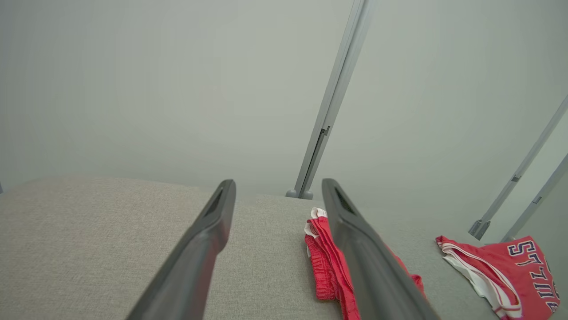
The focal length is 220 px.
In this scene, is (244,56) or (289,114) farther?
(289,114)

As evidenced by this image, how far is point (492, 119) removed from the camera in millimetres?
844

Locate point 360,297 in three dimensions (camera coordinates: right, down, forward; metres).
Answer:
(0.023, 0.042, 0.064)

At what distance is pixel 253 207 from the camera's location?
443 mm

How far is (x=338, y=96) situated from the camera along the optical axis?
722mm

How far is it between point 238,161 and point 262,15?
43.4 cm

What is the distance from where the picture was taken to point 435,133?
2.743 feet

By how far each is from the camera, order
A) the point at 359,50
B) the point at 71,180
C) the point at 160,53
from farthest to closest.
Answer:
the point at 359,50 > the point at 160,53 > the point at 71,180

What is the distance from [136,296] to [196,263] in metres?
0.24

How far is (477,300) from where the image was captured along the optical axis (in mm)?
348

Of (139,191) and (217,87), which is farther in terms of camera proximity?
(217,87)

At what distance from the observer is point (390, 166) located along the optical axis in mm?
867

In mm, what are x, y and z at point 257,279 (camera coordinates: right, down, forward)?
(-34, 162, 284)

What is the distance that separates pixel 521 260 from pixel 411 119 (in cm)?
50.9

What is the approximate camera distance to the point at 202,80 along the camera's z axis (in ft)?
2.01

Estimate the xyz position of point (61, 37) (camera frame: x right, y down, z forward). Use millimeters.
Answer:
(-539, -286, 500)

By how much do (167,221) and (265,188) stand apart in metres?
0.47

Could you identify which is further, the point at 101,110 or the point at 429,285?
the point at 101,110

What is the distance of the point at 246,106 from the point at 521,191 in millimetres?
1228

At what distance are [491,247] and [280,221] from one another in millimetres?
470

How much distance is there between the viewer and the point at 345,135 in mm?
786

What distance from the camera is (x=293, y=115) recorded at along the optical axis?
0.71 m

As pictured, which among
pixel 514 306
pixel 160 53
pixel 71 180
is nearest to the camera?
pixel 514 306
